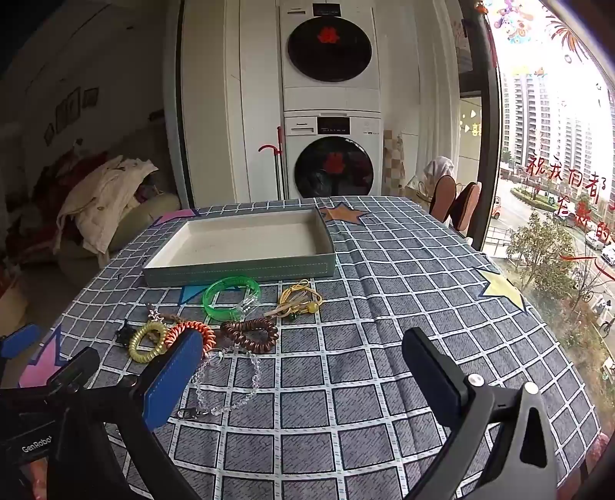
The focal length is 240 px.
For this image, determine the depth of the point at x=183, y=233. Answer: roughly 45.8 centimetres
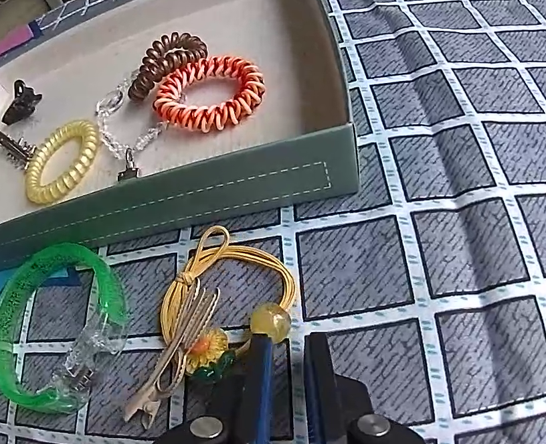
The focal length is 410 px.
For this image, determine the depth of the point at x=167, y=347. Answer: roughly 14.0 centimetres
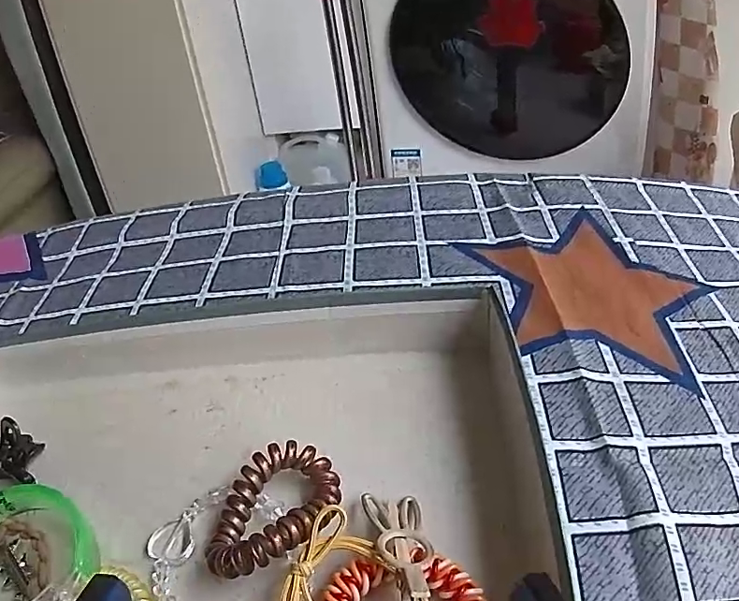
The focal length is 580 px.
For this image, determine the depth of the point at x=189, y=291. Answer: roughly 33.7 centimetres
